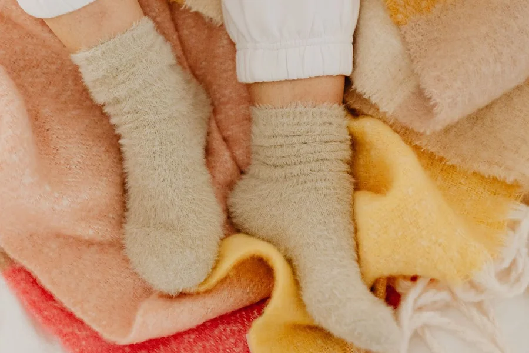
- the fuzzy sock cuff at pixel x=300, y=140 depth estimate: 69.9 centimetres.
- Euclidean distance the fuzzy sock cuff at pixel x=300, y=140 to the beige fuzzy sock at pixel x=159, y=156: 13.0 centimetres.
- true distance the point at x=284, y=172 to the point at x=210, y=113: 12.0 centimetres.
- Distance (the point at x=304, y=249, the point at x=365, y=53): 19.7 centimetres.
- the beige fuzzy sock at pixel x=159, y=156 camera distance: 69.5 centimetres.
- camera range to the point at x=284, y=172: 70.9 centimetres.
